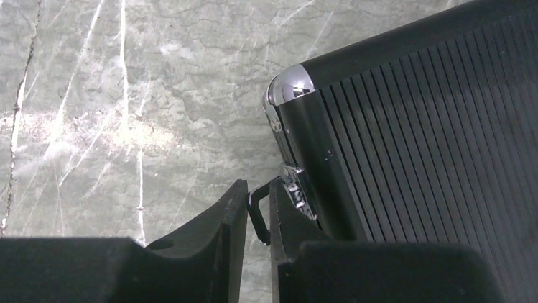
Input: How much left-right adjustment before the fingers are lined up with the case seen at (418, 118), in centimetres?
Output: Estimate: 7.4 centimetres right.
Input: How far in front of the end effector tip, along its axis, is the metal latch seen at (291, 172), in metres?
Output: 0.011 metres more.
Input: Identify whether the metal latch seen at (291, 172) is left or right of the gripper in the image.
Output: Right, no doubt.
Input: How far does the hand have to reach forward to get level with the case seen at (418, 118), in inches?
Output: The case seen at (418, 118): 0.8 inches.
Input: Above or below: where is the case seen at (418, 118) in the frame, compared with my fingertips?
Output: The case seen at (418, 118) appears above the fingertips in the frame.
